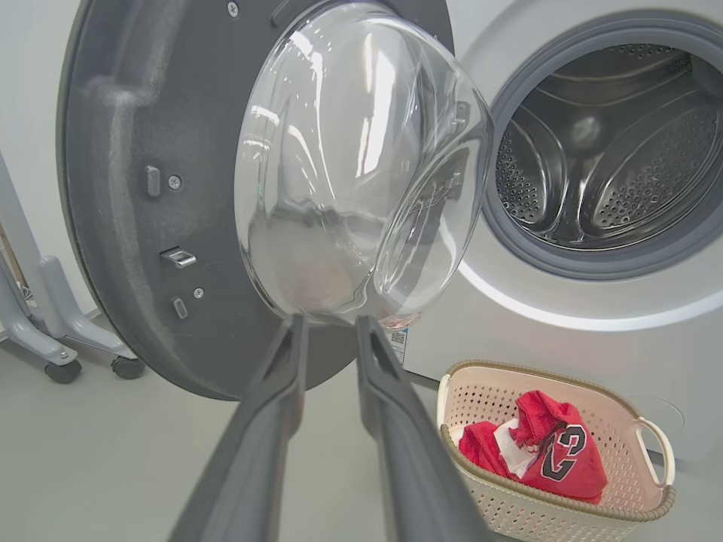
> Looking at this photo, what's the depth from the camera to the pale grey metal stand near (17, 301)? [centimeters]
67.1 cm
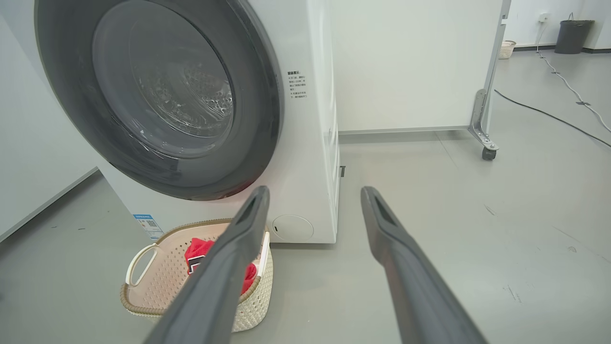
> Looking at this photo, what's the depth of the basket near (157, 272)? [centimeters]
52.6 cm
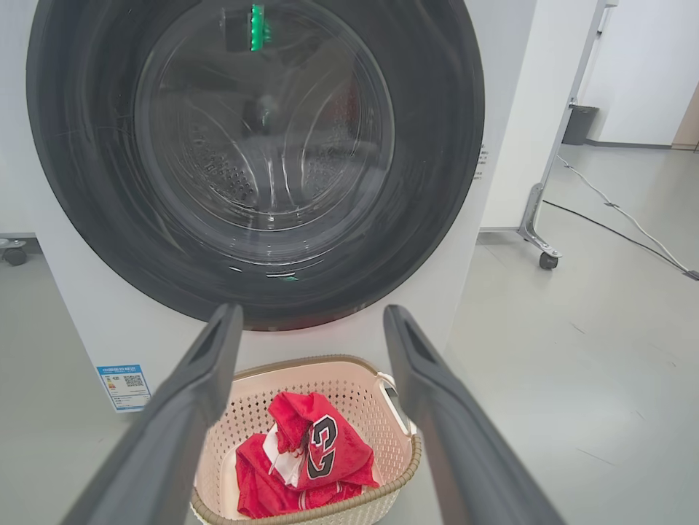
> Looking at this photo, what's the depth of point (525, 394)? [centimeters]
71.3 cm
